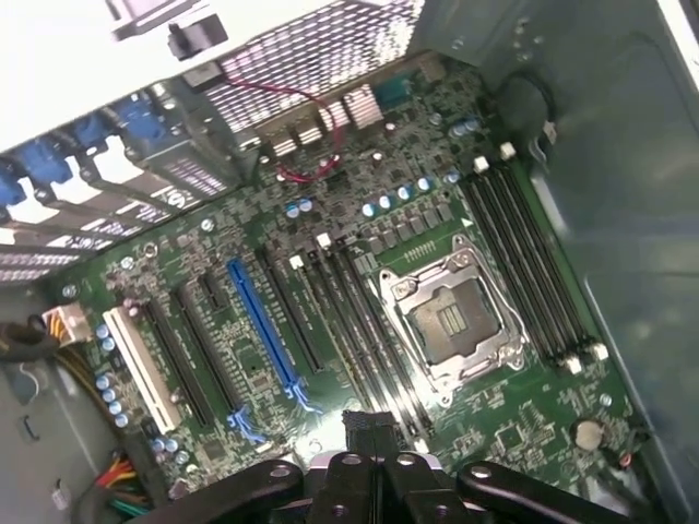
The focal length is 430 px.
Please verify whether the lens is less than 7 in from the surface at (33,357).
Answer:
no
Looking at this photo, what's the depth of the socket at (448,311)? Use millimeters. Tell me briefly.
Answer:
From where the picture was taken, the socket at (448,311) is about 294 mm away.
